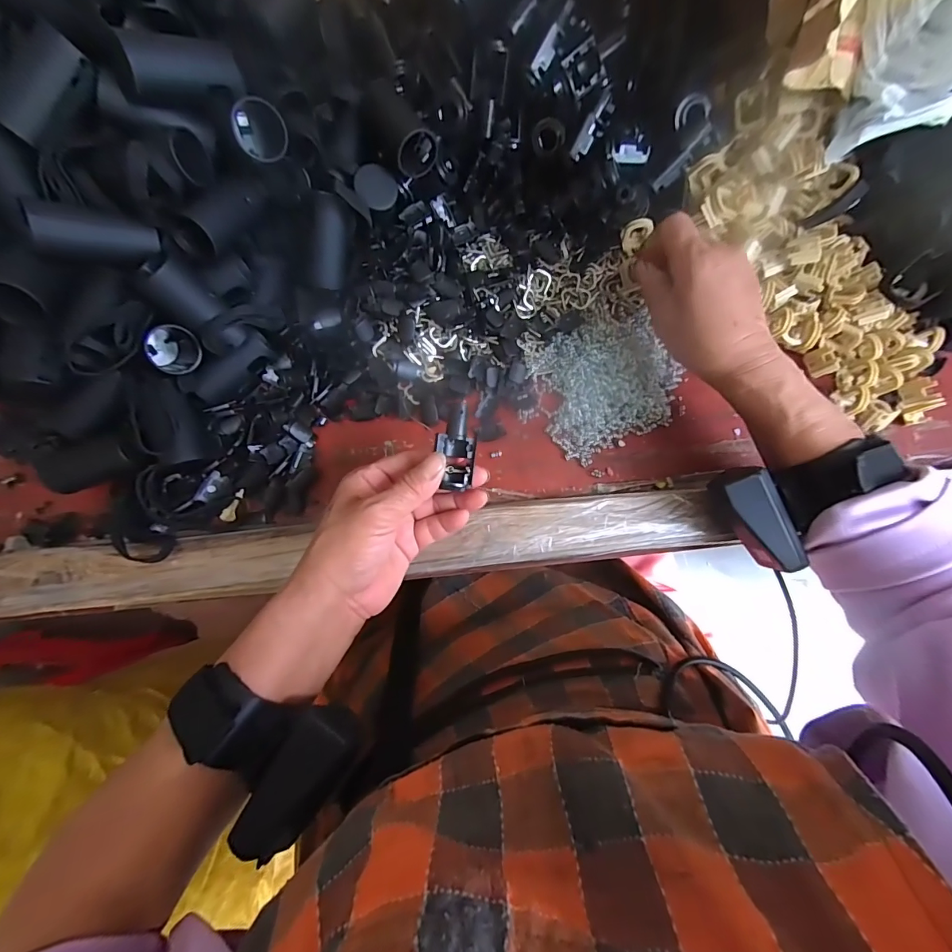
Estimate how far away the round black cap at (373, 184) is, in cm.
31.5
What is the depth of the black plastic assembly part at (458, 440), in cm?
26.7
